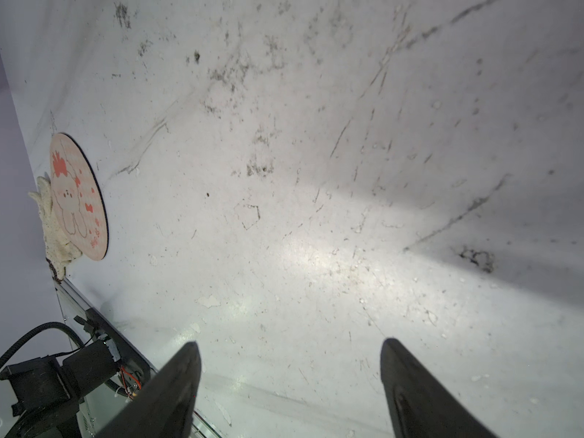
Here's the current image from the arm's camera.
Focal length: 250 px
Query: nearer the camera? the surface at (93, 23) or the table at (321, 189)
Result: the table at (321, 189)
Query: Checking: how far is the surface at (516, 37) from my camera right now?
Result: 89 millimeters
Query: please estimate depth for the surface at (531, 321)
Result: 108 millimeters
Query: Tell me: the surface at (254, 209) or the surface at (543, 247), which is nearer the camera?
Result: the surface at (543, 247)
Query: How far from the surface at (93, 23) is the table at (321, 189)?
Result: 276 millimeters
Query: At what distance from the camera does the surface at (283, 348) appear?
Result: 196 millimeters
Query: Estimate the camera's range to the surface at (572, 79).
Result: 85 millimeters
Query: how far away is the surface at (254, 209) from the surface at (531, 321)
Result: 155 millimeters
